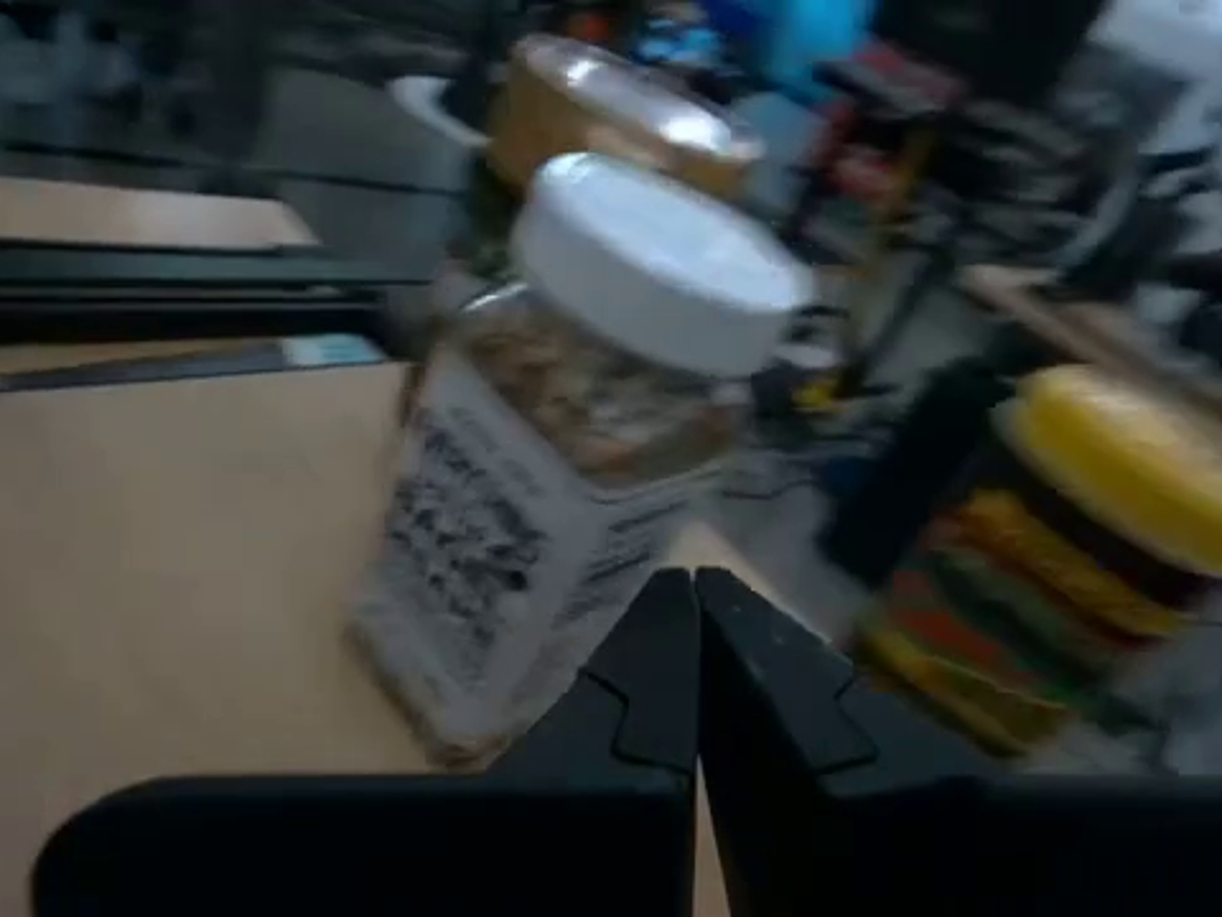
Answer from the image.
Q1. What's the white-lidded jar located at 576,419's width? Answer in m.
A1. 0.050

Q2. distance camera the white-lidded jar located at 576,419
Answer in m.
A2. 0.124

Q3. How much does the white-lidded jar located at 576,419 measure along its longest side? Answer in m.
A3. 0.111

